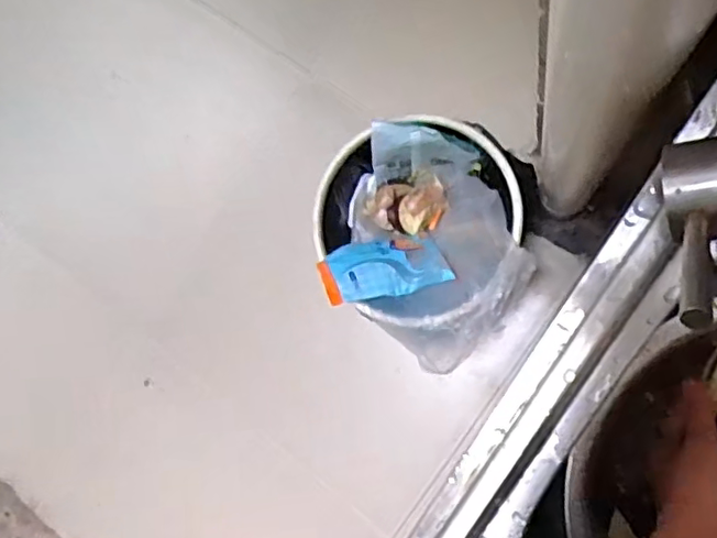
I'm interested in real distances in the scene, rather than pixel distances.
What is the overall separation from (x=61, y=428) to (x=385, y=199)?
84.3 centimetres

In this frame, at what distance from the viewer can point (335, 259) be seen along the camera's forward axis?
79.8cm

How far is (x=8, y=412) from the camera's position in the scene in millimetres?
1251

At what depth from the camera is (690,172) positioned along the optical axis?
0.257 meters

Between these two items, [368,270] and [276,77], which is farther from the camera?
[276,77]

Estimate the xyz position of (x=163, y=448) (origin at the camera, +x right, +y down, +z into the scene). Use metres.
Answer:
(-0.370, 0.341, 1.230)

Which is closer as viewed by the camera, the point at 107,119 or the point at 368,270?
the point at 368,270

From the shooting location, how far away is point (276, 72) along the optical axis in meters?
1.174

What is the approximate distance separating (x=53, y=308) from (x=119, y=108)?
411mm

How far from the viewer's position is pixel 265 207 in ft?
4.027

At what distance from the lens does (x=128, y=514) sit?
3.953 ft

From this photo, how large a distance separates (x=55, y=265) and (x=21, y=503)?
17.71 inches

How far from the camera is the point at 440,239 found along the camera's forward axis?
0.820 m

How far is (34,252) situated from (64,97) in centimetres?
30.0

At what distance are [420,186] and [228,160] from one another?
1.642 ft

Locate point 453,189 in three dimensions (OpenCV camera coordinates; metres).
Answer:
(0.125, -0.104, 0.834)

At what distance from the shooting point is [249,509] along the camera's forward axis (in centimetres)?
116.0

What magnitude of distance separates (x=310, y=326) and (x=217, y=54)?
52.5 centimetres

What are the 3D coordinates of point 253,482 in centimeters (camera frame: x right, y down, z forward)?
(-19.0, 38.8, 117.2)

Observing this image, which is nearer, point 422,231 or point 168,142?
point 422,231

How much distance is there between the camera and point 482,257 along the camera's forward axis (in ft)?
2.517
